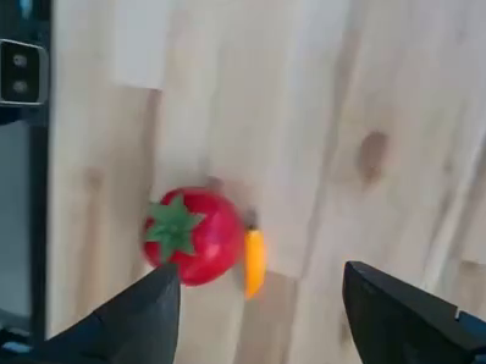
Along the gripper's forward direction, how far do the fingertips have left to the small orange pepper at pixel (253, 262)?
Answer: About 16.7 centimeters.
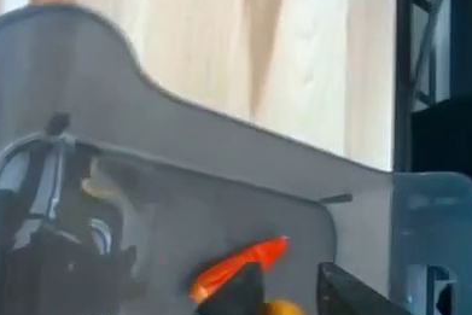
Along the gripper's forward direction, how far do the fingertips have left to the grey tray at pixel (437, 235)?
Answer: About 8.1 centimeters.
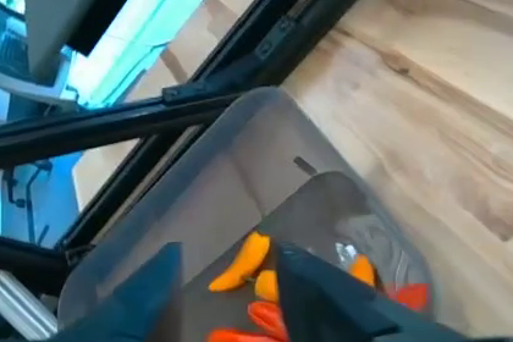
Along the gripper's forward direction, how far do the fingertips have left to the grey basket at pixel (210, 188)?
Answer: About 19.0 centimeters.
